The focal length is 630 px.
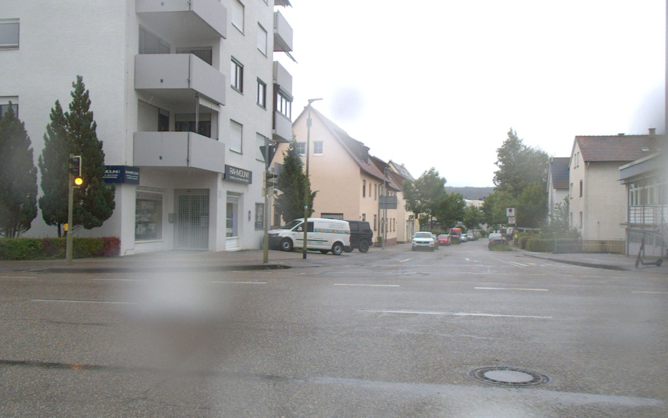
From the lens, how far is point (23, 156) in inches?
775

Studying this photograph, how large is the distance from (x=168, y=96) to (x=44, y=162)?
229 inches

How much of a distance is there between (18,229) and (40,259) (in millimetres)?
1273

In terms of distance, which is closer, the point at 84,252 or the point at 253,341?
the point at 253,341

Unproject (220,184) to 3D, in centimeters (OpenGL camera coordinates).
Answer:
(-486, 99, -2662)

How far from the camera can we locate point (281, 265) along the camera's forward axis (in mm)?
20907

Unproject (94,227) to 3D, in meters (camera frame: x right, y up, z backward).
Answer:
(-8.01, -0.58, -20.81)

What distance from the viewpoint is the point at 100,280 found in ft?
47.2

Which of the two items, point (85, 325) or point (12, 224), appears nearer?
point (85, 325)

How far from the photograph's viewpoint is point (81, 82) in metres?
21.3

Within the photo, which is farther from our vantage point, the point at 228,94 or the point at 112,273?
the point at 228,94

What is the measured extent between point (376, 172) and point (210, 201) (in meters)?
36.1

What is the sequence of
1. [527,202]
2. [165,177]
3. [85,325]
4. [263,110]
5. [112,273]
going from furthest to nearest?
[527,202]
[263,110]
[165,177]
[112,273]
[85,325]

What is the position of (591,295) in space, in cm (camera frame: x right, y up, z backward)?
(474, -151, -1157)

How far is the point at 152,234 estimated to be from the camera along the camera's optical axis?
26.5 meters

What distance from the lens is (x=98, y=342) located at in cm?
768

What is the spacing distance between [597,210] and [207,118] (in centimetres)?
4134

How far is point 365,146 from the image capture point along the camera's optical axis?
58.8 meters

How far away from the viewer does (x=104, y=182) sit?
68.1 feet

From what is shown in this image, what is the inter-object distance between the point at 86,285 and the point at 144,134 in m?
10.8

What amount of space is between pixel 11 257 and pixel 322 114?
39.1 metres

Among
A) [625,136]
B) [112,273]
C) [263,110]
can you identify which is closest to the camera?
[112,273]

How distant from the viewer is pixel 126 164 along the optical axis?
74.2 feet
